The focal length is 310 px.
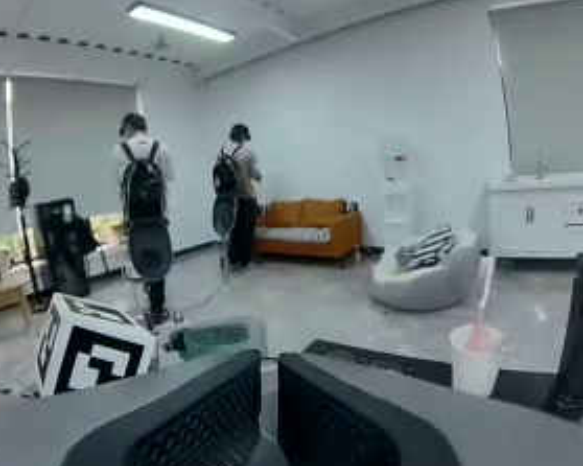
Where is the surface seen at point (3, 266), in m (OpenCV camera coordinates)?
(-2.849, 0.402, 2.458)

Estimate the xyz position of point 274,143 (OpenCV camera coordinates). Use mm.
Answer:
(-211, -1166, 3992)

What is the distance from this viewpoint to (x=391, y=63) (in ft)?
9.97

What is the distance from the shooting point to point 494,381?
35.6cm

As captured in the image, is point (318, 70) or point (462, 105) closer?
point (462, 105)

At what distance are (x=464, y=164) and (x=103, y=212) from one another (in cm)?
419.1

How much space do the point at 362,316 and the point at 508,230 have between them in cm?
144.9

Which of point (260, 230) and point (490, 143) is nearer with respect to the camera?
point (490, 143)

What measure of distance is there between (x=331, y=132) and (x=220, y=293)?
2187 millimetres

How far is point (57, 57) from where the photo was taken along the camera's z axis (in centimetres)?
272.8

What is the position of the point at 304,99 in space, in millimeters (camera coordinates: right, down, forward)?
(168, -1632, 3660)

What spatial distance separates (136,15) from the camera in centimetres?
198.5

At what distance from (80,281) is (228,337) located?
11.406 ft

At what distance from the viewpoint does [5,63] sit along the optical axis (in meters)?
2.29

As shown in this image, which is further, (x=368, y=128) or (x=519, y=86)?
(x=368, y=128)

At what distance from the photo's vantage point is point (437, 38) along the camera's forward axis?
2741 mm

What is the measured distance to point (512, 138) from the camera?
2660 millimetres

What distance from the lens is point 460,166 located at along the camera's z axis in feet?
9.63

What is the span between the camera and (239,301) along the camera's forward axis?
2692 millimetres

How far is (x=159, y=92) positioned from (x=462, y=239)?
4059mm

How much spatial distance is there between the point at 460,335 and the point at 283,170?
12.355 ft
